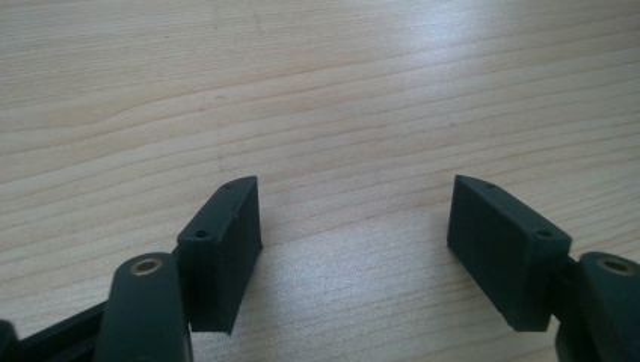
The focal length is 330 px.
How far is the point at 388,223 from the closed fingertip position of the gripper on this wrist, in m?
0.017

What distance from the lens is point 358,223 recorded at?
0.380ft

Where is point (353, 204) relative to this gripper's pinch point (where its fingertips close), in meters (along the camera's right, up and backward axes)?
(0.003, -0.001, -0.006)

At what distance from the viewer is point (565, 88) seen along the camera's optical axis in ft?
0.478

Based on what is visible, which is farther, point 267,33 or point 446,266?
point 267,33

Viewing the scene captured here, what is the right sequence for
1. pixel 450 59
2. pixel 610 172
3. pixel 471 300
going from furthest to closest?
pixel 450 59, pixel 610 172, pixel 471 300

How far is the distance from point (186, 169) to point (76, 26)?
11.2 centimetres

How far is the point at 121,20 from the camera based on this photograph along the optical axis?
0.552 ft

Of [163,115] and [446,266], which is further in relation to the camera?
[163,115]

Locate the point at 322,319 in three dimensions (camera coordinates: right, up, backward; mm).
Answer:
(1, -43, -101)

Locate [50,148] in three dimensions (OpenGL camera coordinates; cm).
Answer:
(-10.9, 1.3, -13.1)

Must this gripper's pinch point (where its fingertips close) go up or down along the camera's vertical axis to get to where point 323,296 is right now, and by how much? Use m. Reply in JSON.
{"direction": "down", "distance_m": 0.029}

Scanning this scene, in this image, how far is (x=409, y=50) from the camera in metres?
0.157

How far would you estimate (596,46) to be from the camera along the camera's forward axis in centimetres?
15.8

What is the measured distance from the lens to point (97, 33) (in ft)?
0.535

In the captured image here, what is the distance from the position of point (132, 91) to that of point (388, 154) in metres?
0.116

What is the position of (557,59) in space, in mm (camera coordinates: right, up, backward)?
(113, 58, -154)

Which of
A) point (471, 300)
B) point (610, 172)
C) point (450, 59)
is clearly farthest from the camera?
point (450, 59)

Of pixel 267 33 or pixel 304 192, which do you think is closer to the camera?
pixel 304 192

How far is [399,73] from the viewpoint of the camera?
0.150 metres

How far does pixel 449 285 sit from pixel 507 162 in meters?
0.057

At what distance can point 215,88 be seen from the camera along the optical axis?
0.479 ft

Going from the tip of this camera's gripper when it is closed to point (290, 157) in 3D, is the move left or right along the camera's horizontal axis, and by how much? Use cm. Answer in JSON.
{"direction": "left", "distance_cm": 2.1}

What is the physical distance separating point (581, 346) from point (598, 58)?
15.4cm

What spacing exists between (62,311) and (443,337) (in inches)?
4.66

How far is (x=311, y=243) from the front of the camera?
11.3 centimetres

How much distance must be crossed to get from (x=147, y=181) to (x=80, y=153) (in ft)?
0.107
